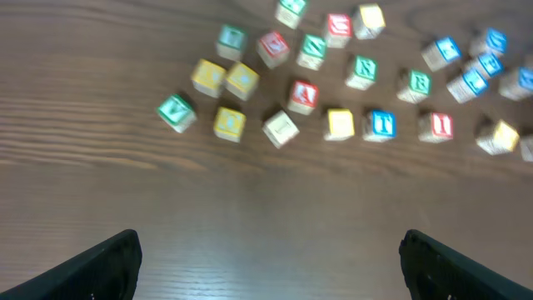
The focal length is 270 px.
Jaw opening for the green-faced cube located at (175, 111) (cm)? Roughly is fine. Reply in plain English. A gripper closing on the green-faced cube located at (175, 111) needs an opening of about 4 cm.
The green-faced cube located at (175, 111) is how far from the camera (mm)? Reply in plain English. The camera is separated from the green-faced cube located at (175, 111) by 317 mm.
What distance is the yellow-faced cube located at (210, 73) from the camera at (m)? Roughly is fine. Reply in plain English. Measured from the camera, the yellow-faced cube located at (210, 73) is 0.33 m away.
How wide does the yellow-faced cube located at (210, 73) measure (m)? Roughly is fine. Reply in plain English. The physical width of the yellow-faced cube located at (210, 73) comes out to 0.04 m.
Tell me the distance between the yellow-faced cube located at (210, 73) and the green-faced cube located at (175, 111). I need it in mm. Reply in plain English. Taking depth into account, the yellow-faced cube located at (210, 73) and the green-faced cube located at (175, 111) are 63 mm apart.
